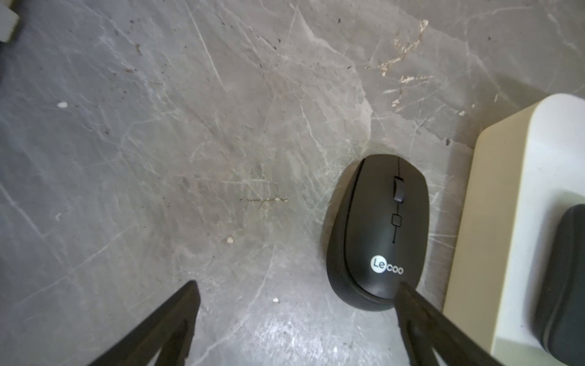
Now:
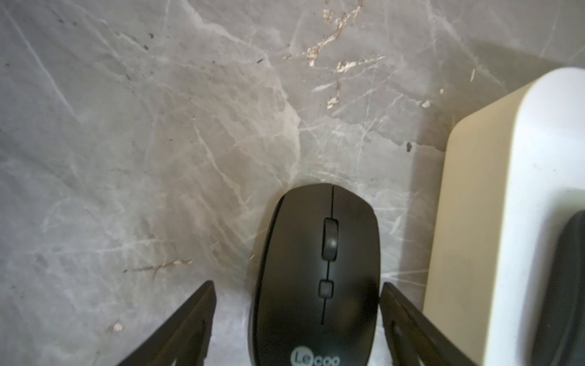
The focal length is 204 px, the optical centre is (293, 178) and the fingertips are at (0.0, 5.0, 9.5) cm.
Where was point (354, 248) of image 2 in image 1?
[414, 200]
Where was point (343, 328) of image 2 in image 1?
[407, 248]
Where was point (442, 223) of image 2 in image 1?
[471, 199]
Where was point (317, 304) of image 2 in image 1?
[390, 229]
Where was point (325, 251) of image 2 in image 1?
[396, 196]
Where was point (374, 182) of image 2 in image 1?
[421, 163]
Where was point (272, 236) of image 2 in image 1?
[357, 182]
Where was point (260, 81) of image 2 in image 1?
[348, 80]
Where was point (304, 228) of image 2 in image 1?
[380, 179]
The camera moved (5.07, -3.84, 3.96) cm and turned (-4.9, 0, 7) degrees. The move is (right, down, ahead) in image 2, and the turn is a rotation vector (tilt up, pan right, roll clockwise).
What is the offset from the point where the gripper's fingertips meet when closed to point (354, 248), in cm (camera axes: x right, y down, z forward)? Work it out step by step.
Match in image 1: (414, 200)
Lens distortion: small
With the camera's turn undone = (414, 200) rotated by (4.9, 0, -7) degrees = (414, 168)
Parallax in y = 168 − 248 = -80 px
Pixels from centre = 168 − 178 = -10 px
Depth = (focal length × move down − pixels from centre × move ahead) ÷ parallax = (204 × (-3.84) − (-10) × 3.96) ÷ (-80) = (-783.36 − (-39.6)) ÷ (-80) = -743.76 ÷ (-80) = 9.3 cm
Right of the camera ≈ 2.8 cm
Down from the camera ≈ 3.0 cm
From the fingertips = (right, down, depth) − fingertips = (2.8, 3.0, 9.3) − (0.0, 5.0, 9.5) = (2.8, -2.0, -0.2) cm
Between the fingers? no
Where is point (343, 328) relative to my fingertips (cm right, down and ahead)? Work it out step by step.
Match in image 1: (407, 248)
Lens distortion: small
With the camera's turn undone = (407, 248) rotated by (4.9, 0, -7) degrees = (411, 215)
Parallax in y = 215 − 328 = -113 px
Pixels from centre = 215 − 178 = 37 px
Depth = (focal length × move down − pixels from centre × move ahead) ÷ parallax = (204 × (-3.84) − 37 × 3.96) ÷ (-113) = (-783.36 − 146.52) ÷ (-113) = -929.88 ÷ (-113) = 8.2 cm
Right of the camera ≈ 2.0 cm
Down from the camera ≈ 5.7 cm
From the fingertips = (right, down, depth) − fingertips = (2.0, 5.7, 8.2) − (0.0, 5.0, 9.5) = (2.0, 0.7, -1.3) cm
Between the fingers? maybe
